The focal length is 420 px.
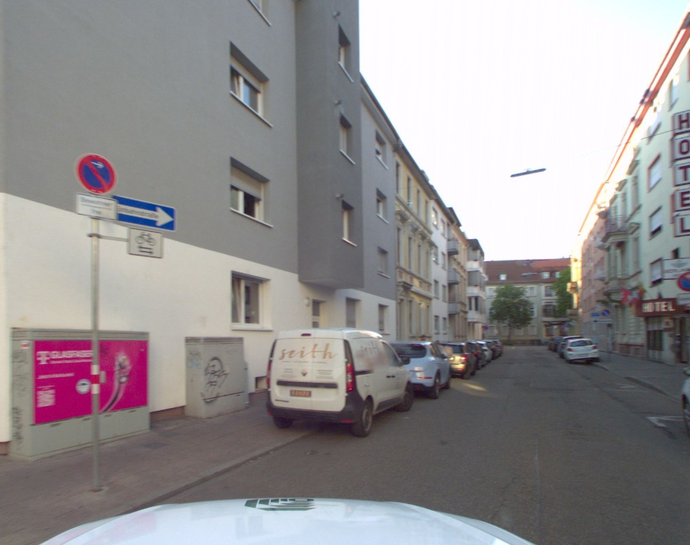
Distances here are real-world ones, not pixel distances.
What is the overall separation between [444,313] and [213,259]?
29663 millimetres

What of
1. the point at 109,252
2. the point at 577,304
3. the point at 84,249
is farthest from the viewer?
the point at 577,304

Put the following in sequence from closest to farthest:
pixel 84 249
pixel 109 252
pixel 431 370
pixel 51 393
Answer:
pixel 51 393, pixel 84 249, pixel 109 252, pixel 431 370

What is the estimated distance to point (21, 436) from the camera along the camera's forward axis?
14.9 ft

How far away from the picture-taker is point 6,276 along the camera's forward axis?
16.0 feet

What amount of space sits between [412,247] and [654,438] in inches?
811

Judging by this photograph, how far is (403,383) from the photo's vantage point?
9.13 meters

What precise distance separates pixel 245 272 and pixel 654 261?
2574 cm

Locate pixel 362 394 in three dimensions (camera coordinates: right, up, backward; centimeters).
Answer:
(24, -194, -673)

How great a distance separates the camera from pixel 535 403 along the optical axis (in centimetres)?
1060

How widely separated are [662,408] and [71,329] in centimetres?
1210

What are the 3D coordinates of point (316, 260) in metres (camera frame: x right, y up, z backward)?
(-0.92, 0.31, -12.50)

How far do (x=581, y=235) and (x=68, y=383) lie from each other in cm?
6340

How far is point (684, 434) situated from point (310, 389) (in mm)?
6070

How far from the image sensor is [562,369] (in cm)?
2252

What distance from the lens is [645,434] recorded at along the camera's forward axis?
7.41 m

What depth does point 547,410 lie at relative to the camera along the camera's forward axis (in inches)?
379

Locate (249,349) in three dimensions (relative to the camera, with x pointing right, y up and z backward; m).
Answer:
(-2.38, -1.84, -9.97)

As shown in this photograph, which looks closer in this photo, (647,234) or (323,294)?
(323,294)

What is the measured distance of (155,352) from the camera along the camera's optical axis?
23.4 feet

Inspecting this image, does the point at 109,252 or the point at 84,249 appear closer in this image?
the point at 84,249

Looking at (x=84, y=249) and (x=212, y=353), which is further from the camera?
(x=212, y=353)

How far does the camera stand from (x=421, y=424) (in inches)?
305
